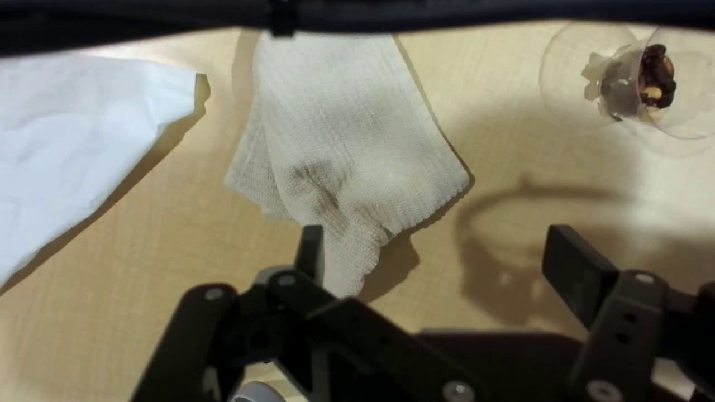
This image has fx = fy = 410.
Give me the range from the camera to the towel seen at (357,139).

~0.310 m

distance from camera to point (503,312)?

~0.370 m

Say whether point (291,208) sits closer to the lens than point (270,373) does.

yes

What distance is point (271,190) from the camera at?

~0.324 m

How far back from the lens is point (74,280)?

~0.339 m

